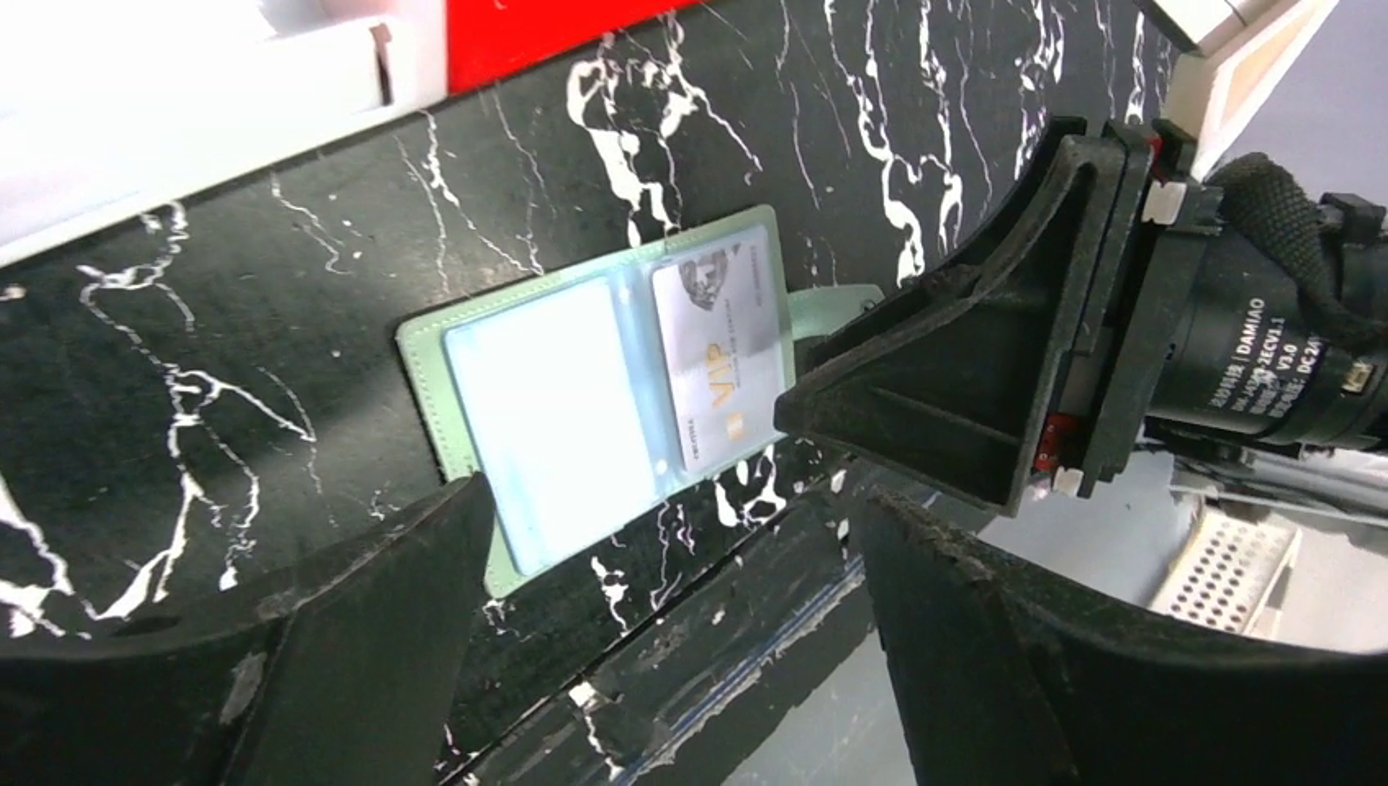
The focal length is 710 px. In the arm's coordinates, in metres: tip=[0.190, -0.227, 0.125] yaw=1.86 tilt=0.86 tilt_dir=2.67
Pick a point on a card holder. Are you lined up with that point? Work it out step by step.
Card holder: at (542, 411)
Spot straight below the gripper: (470, 382)
Error right in the image ≈ 0.025 m
Error up in the image ≈ -0.015 m
Image right, in the arm's axes = (cos(yaw), sin(yaw)) = (cos(1.86), sin(1.86)) = (-0.285, 0.958)
Image up, in the arm's axes = (-sin(yaw), cos(yaw)) = (-0.958, -0.285)
Move = error right × image right + error up × image up = 0.025 × (-0.285, 0.958) + (-0.015) × (-0.958, -0.285) = (0.007, 0.028) m
New position = tip + move = (0.190, -0.227) + (0.007, 0.028) = (0.197, -0.199) m
Length of the move = √(0.007² + 0.028²) = 0.029 m
Lined up (within 0.02 m)? 0.029 ≥ 0.02, so no
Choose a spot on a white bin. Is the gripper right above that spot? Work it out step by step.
White bin: at (162, 99)
Spot straight below the gripper: (470, 382)
Error right in the image ≈ -0.071 m
Error up in the image ≈ 0.076 m
Image right, in the arm's axes = (cos(yaw), sin(yaw)) = (cos(1.86), sin(1.86)) = (-0.285, 0.958)
Image up, in the arm's axes = (-sin(yaw), cos(yaw)) = (-0.958, -0.285)
Move = error right × image right + error up × image up = -0.071 × (-0.285, 0.958) + 0.076 × (-0.958, -0.285) = (-0.053, -0.090) m
New position = tip + move = (0.190, -0.227) + (-0.053, -0.090) = (0.137, -0.317) m
Length of the move = √((-0.053)² + (-0.090)²) = 0.104 m
Lined up (within 0.02 m)? 0.104 ≥ 0.02, so no
